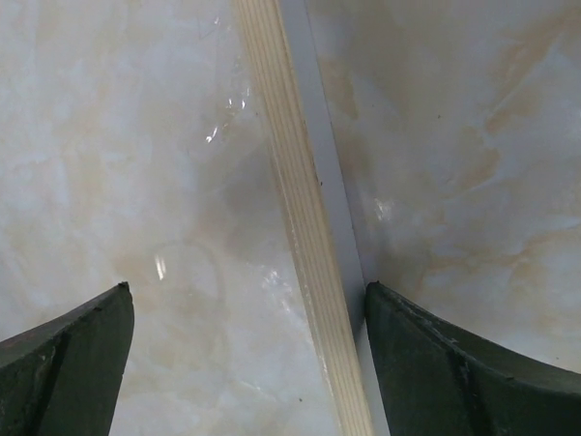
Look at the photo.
Input: how far the pale wooden strip @ <264, 39> from gripper fingers
Output: 8.7 centimeters
